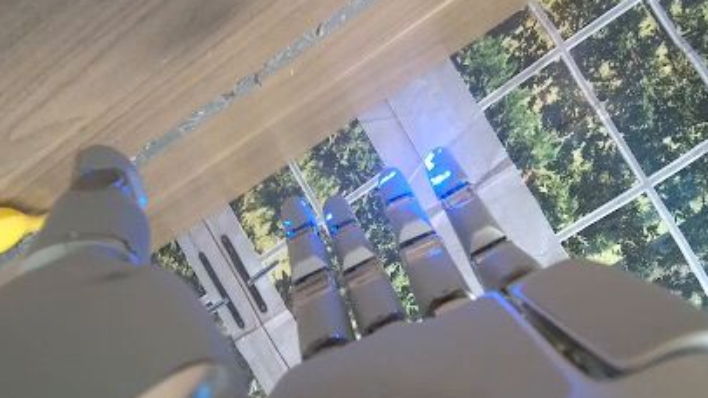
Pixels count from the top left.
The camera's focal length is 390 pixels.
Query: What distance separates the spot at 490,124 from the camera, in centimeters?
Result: 52.7 centimeters
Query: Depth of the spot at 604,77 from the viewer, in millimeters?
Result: 500 millimeters
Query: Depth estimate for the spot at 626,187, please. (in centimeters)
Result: 48.7 centimeters
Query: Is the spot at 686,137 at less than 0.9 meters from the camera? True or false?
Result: True
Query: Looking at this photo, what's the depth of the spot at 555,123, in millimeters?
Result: 510 millimeters
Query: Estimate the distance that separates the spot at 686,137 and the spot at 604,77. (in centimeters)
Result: 12.2 centimeters
